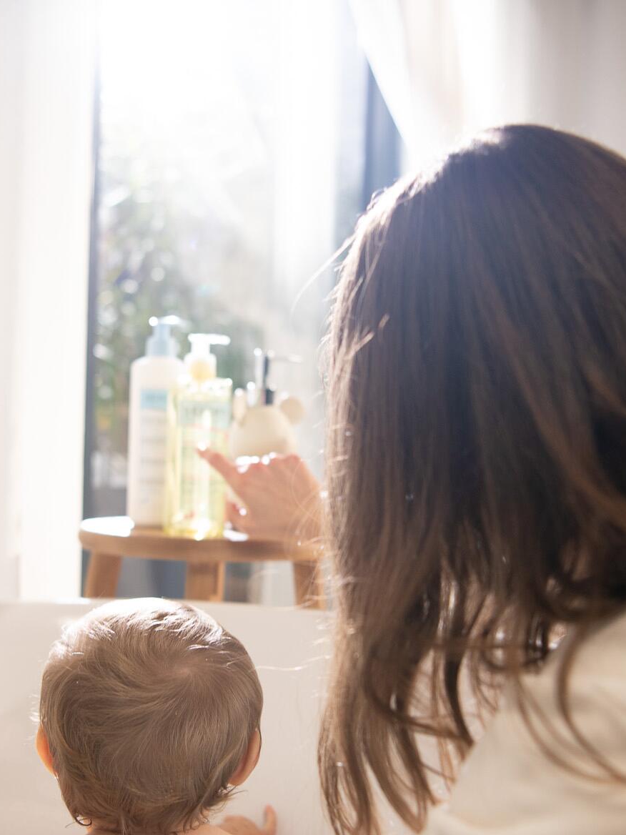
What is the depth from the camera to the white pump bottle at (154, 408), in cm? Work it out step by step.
Edge pixels: (161, 316), (140, 526)
Physical size parallel to the image plane: about 30.1 cm
Size in the image = sqrt((161 - 140)^2 + (526 - 316)^2) = 211 px
Focal length: about 1000 px
Distance = focal length * physical size / size in the image = 1000 * 30.1 / 211 = 142.7 cm
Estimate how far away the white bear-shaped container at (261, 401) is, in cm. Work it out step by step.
Edge pixels: (269, 353), (241, 463)
Physical size parallel to the image plane: about 16.2 cm
Size in the image = sqrt((269 - 241)^2 + (463 - 353)^2) = 114 px
Distance = focal length * physical size / size in the image = 1000 * 16.2 / 114 = 142.1 cm
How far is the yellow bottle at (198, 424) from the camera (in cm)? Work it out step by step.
Edge pixels: (204, 333), (195, 539)
Physical size parallel to the image plane: about 28.5 cm
Size in the image = sqrt((204 - 195)^2 + (539 - 333)^2) = 206 px
Distance = focal length * physical size / size in the image = 1000 * 28.5 / 206 = 138.3 cm
